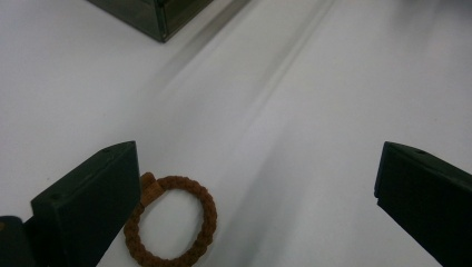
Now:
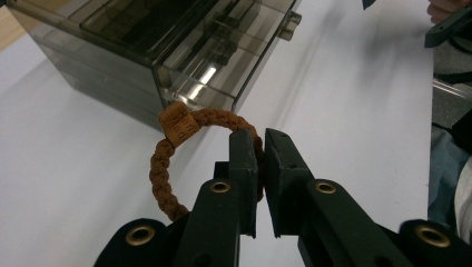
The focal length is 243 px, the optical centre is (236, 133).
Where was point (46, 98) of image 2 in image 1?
out of view
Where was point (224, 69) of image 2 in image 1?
out of view
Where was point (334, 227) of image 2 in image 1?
on the gripper
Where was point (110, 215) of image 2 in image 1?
[70, 119]
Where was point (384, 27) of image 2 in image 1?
out of view
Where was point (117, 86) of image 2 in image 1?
out of view
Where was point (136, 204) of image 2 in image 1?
[105, 111]
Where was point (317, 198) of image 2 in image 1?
on the gripper
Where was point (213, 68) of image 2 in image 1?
out of view
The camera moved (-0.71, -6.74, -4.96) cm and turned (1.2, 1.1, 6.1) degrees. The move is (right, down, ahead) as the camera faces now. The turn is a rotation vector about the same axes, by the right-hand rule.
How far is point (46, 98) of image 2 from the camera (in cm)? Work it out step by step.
Same point in image 1: out of view, so can't triangulate
Depth ≈ 26.2 cm
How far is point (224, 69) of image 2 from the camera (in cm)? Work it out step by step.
Same point in image 1: out of view, so can't triangulate
Depth ≈ 30.7 cm
